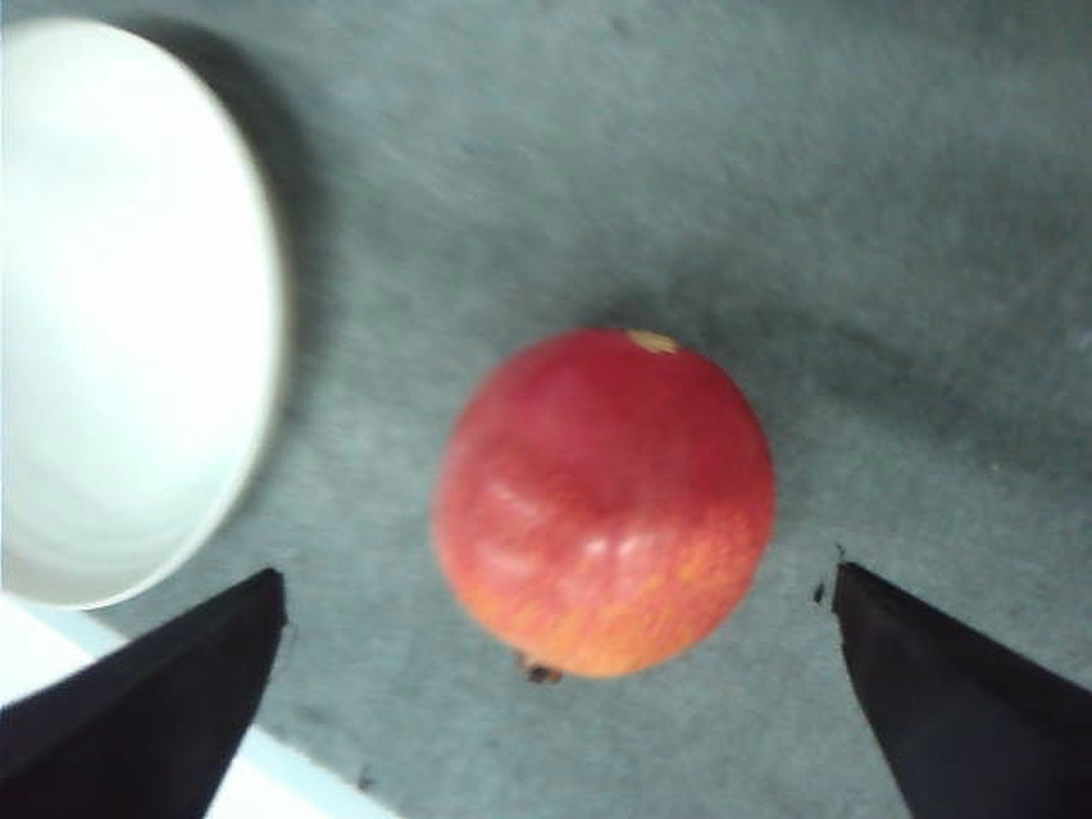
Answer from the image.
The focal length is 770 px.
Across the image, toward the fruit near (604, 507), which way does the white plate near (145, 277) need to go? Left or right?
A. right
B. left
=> A
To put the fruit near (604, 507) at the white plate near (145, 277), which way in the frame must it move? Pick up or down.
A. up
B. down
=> A
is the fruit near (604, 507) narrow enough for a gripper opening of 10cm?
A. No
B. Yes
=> B
